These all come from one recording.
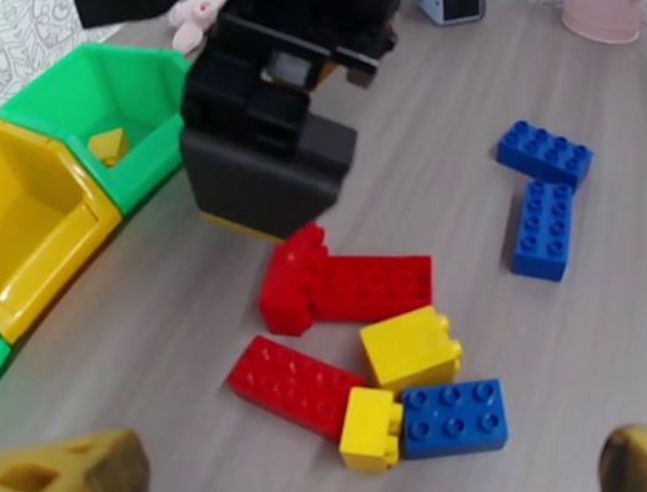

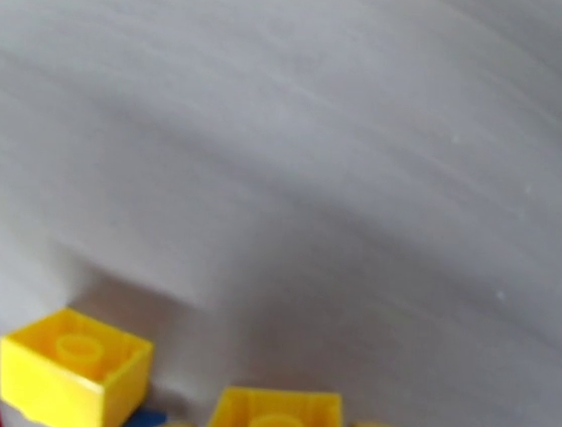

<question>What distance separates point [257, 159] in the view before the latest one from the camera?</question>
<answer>177 mm</answer>
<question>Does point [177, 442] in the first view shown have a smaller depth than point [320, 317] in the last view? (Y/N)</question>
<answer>N</answer>
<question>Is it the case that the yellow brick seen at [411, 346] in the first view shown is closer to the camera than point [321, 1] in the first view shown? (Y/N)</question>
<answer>N</answer>
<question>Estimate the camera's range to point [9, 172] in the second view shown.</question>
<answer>112 mm</answer>
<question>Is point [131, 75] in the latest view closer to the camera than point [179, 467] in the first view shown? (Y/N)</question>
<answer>Y</answer>
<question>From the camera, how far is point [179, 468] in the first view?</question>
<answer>247 mm</answer>
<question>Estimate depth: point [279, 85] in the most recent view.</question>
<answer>104 mm</answer>
